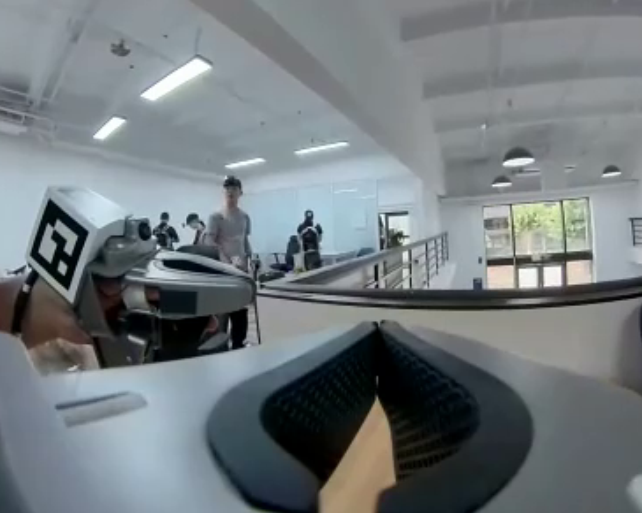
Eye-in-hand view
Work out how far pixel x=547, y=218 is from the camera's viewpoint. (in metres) About 5.05 metres.
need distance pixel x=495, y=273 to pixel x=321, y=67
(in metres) I'd say 6.52 metres.
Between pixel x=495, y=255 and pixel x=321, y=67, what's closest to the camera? Pretty sure it's pixel x=321, y=67.
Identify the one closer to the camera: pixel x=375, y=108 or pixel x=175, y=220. I'd say pixel x=375, y=108.
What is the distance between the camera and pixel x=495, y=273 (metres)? Maybe 5.85 metres.
